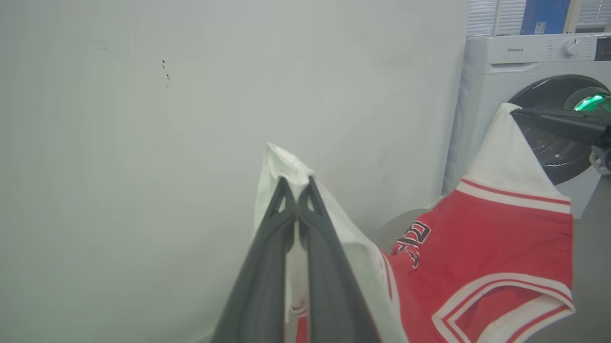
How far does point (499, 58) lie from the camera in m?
0.71

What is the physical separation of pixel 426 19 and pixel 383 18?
204mm

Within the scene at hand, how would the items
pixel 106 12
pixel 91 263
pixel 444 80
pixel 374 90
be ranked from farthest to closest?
pixel 444 80, pixel 374 90, pixel 91 263, pixel 106 12

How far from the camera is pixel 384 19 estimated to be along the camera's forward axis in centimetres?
66.0

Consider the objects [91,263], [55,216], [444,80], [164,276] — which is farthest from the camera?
[444,80]

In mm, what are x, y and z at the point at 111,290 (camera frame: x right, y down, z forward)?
(-424, 281, 490)

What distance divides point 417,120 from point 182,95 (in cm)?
77.8

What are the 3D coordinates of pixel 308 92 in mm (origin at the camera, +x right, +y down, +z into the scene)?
(12, -187, 601)

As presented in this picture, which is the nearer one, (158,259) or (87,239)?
(87,239)

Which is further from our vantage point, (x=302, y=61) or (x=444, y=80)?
(x=444, y=80)

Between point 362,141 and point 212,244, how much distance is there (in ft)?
1.73

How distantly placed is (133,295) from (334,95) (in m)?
0.70

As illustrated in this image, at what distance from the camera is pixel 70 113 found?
0.38 metres

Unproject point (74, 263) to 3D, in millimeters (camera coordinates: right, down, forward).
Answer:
(-461, 201, 441)

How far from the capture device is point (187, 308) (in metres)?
0.60

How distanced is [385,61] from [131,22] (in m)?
0.64

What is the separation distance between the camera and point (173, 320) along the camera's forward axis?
58.9cm

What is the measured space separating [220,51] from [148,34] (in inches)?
5.03

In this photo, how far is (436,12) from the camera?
752mm

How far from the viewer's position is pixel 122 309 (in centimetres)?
51.5

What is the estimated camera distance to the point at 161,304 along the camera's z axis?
1.832ft

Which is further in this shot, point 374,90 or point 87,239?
point 374,90

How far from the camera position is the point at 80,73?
374 millimetres
